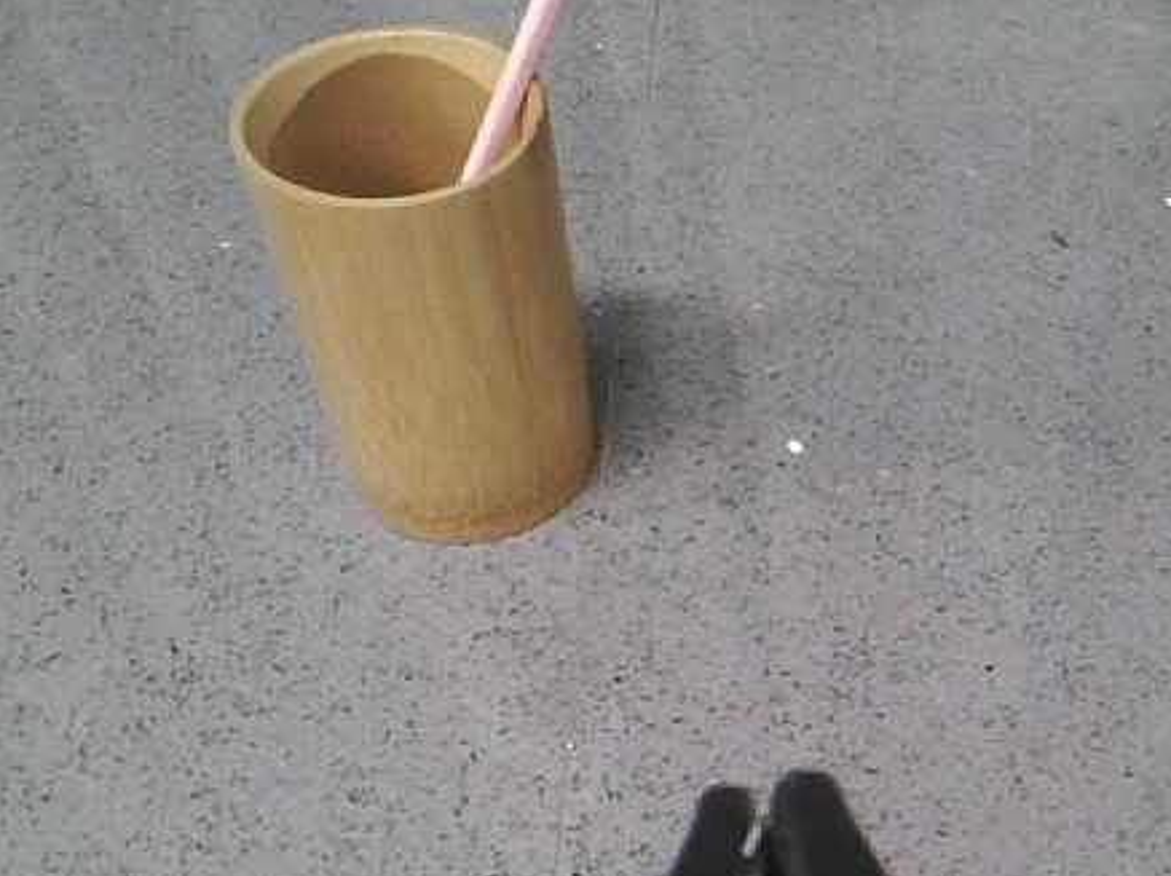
**Give your best guess for how wide the bamboo cup @ (427, 282) is.
(A) 7.2 cm
(B) 16.5 cm
(C) 25.1 cm
(D) 10.9 cm**
A

**What distance is the bamboo cup @ (427, 282) from the camera at?
(A) 32.6 cm
(B) 5.5 cm
(C) 18.0 cm
(D) 9.9 cm**
A

**Tell me how far it is between the pale pink chopstick @ (505, 95) and the bamboo cup @ (427, 282).
(A) 2.7 cm
(B) 5.4 cm**
B

